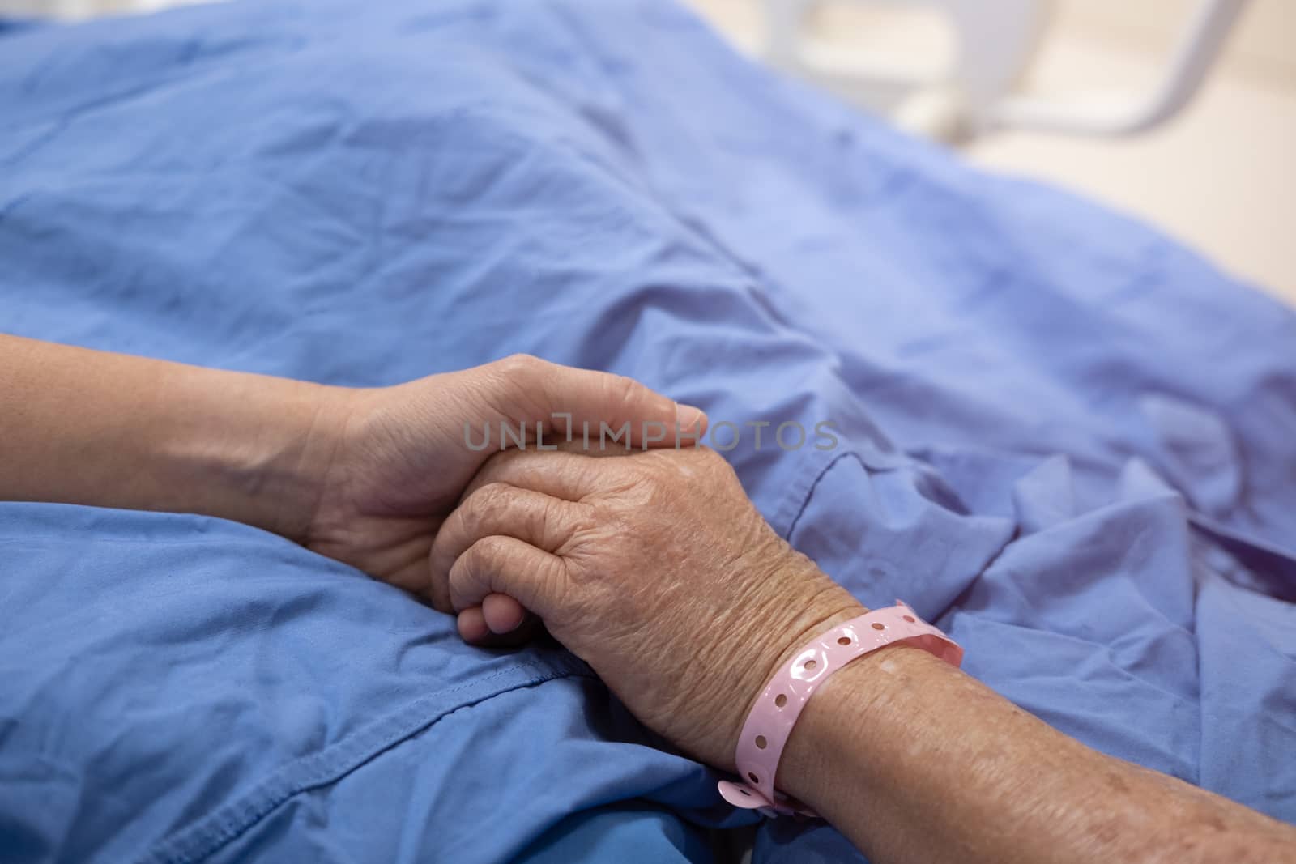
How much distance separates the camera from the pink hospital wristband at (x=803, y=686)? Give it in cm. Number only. 32.7
